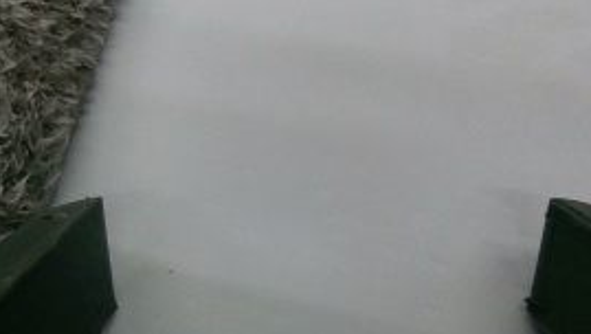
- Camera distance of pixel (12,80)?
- 0.097 m.
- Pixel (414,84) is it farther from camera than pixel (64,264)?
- Yep.
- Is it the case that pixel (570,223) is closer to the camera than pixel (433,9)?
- Yep.
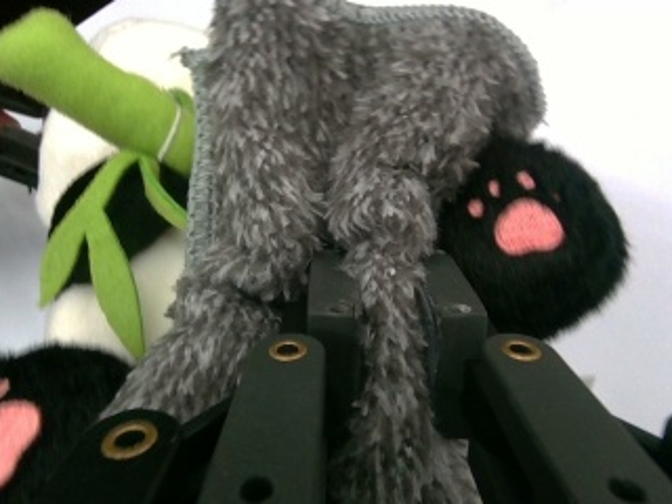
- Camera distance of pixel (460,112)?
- 0.098 m.
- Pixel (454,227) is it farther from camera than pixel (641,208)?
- Nope.
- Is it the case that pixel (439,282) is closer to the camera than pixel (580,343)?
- Yep.
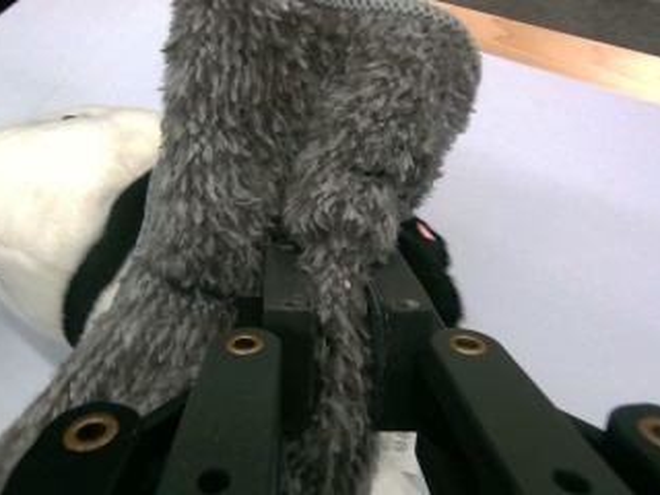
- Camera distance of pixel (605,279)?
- 0.256 m.
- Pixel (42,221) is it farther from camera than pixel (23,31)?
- Nope.
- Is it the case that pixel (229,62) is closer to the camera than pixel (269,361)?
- Nope.
